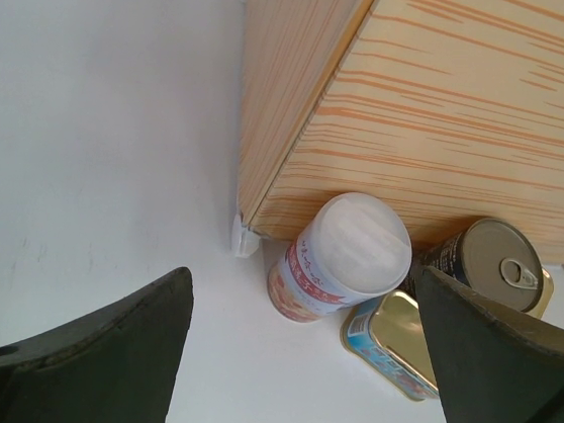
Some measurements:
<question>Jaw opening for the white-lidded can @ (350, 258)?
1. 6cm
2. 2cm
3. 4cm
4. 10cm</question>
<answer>1</answer>
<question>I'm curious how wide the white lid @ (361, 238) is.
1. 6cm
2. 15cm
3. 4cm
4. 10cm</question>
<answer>1</answer>
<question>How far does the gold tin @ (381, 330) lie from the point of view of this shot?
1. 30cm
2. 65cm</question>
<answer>1</answer>
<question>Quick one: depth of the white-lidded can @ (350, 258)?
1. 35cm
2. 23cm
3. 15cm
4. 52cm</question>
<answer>2</answer>
